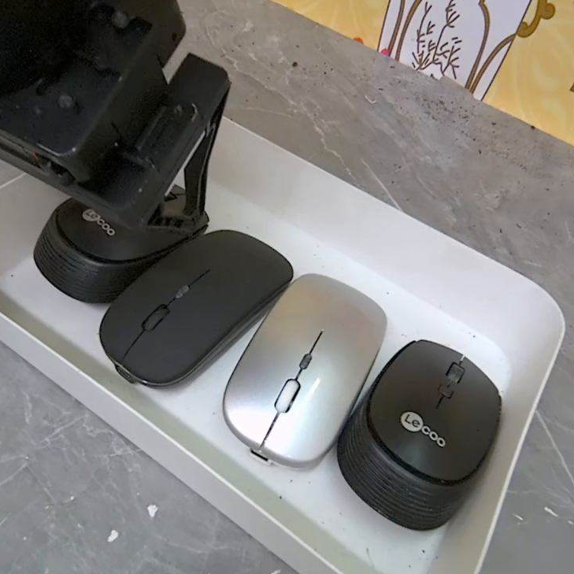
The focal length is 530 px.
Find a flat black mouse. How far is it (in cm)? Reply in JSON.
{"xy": [197, 308], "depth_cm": 27.3}
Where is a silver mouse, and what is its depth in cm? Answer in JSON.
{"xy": [304, 368], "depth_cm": 25.3}
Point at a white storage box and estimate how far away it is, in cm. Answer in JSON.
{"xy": [394, 562], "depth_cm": 22.5}
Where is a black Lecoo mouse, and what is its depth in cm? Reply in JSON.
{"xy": [95, 258], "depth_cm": 26.9}
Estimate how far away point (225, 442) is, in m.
0.25
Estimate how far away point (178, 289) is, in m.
0.28
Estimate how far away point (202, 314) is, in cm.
27.1
